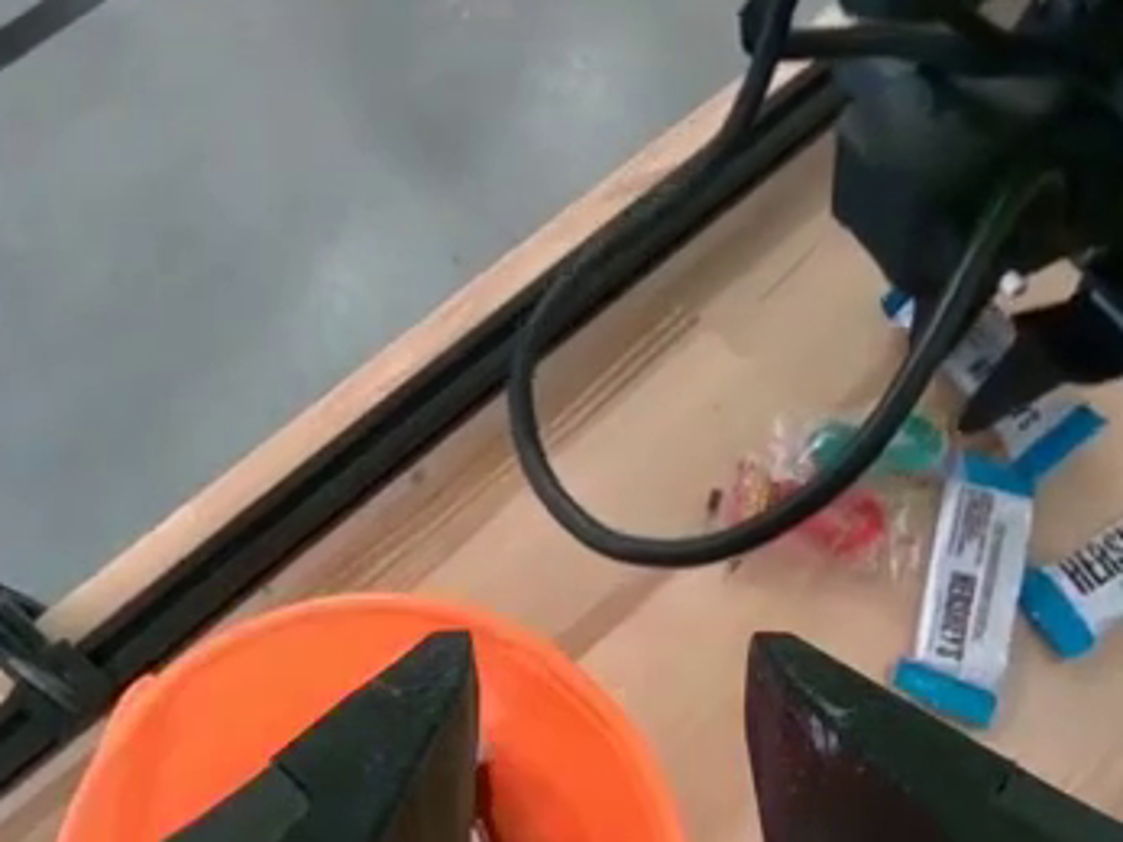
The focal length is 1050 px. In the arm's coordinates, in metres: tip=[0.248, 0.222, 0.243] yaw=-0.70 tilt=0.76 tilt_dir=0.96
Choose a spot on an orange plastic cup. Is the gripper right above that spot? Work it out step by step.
Orange plastic cup: pixel (208, 717)
Going straight down, the gripper lands at: (626, 833)
Gap right in the picture ≈ -0.104 m
Gap up in the picture ≈ 0.030 m
Picture right, in the arm's axes = (cos(yaw), sin(yaw)) = (cos(-0.70), sin(-0.70)) = (0.765, -0.644)
Picture up, in the arm's axes = (-sin(yaw), cos(yaw)) = (0.644, 0.765)
Move = gap right × picture right + gap up × picture up = -0.104 × (0.765, -0.644) + 0.030 × (0.644, 0.765) = (-0.060, 0.090) m
Goal = tip + move = (0.248, 0.222) + (-0.060, 0.090) = (0.188, 0.312) m
Distance to move = √((-0.060)² + 0.090²) = 0.108 m
Lined up (within 0.02 m)? 0.108 ≥ 0.02, so no
